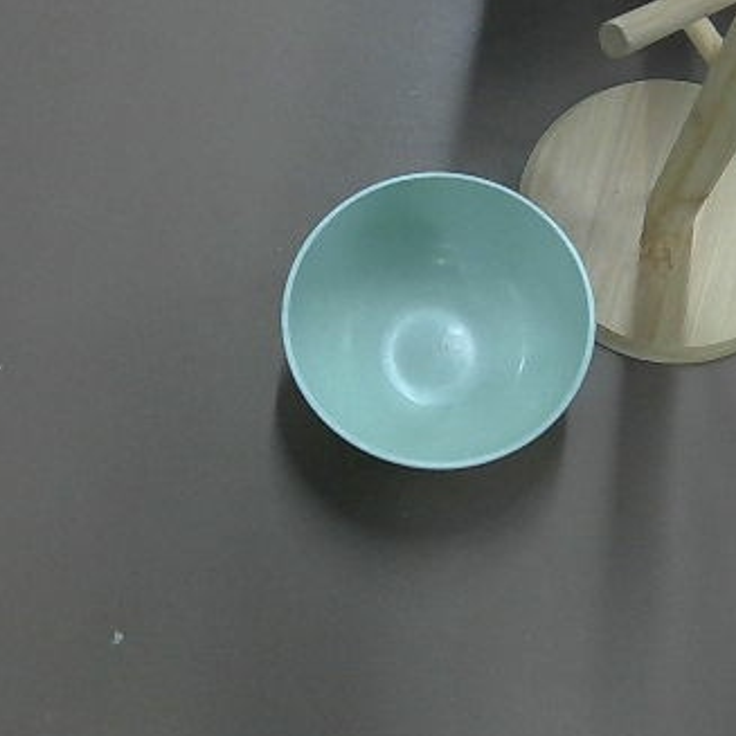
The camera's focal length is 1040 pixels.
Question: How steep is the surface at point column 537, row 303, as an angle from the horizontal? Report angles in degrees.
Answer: 53

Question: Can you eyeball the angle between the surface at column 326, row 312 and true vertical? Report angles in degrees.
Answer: 33

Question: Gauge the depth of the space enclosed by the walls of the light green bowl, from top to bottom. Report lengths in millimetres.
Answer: 47

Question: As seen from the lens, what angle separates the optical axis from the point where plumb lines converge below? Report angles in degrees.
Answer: 16

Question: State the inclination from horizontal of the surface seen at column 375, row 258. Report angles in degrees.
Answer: 52

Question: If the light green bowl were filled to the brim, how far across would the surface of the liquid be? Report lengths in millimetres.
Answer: 125

